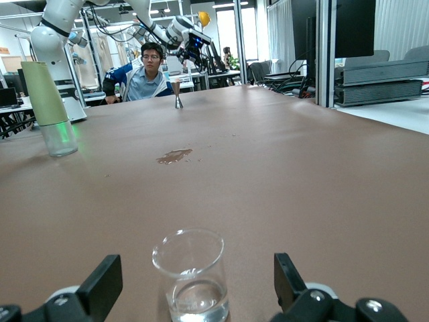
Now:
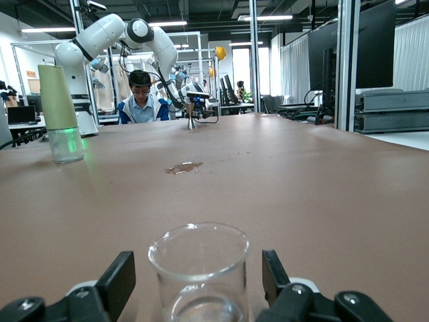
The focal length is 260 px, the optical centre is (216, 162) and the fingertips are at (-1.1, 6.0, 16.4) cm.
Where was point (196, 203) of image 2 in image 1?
[187, 194]
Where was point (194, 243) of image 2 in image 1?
[186, 243]
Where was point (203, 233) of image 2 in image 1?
[190, 236]
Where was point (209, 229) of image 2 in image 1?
[195, 233]
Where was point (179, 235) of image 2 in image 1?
[173, 240]
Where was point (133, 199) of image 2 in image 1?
[131, 193]
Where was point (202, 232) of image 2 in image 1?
[189, 236]
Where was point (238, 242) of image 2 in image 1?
[217, 243]
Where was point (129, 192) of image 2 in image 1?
[127, 186]
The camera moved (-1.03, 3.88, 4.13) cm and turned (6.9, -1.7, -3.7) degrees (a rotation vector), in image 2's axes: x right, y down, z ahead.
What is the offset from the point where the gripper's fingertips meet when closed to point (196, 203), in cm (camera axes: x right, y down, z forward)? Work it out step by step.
Match in image 1: (187, 194)
Lens distortion: small
Corrected for the turn = (187, 194) rotated by (-6.9, 1.7, 3.7) degrees = (191, 225)
Shift in y = 225 − 203 = 22 px
Pixels from centre = 225 − 162 = 63 px
Depth = (focal length × move down − pixels from centre × move ahead) / shift = (260 × 3.88 − 63 × 4.13) / 22 = (1008.8 − 260.19) / 22 = 748.61 / 22 = 34.0 cm
Right of the camera = (x − centre x) × depth / focal length = (196 − 216) × 34.0 / 260 = -2.6 cm
Down from the camera = (y − centre y) × depth / focal length = (203 − 162) × 34.0 / 260 = 5.4 cm
Offset = (right, down, depth) − fingertips = (-2.6, 5.4, 34.0) − (-1.1, 6.0, 16.4) = (-1.5, -0.6, 17.6) cm
Would the fingertips close on that exact spot? no
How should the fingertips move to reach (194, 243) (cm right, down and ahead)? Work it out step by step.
Match in image 1: (186, 243)
Lens distortion: small
Corrected for the turn = (186, 243) rotated by (-6.9, 1.7, 3.7) degrees = (186, 277)
Shift in y = 277 − 243 = 34 px
Pixels from centre = 277 − 162 = 115 px
Depth = (focal length × move down − pixels from centre × move ahead) / shift = (260 × 3.88 − 115 × 4.13) / 34 = (1008.8 − 474.95) / 34 = 533.85 / 34 = 15.7 cm
Right of the camera = (x − centre x) × depth / focal length = (194 − 216) × 15.7 / 260 = -1.3 cm
Down from the camera = (y − centre y) × depth / focal length = (243 − 162) × 15.7 / 260 = 4.9 cm
Offset = (right, down, depth) − fingertips = (-1.3, 4.9, 15.7) − (-1.1, 6.0, 16.4) = (-0.2, -1.1, -0.7) cm
Would the fingertips close on that exact spot? maybe
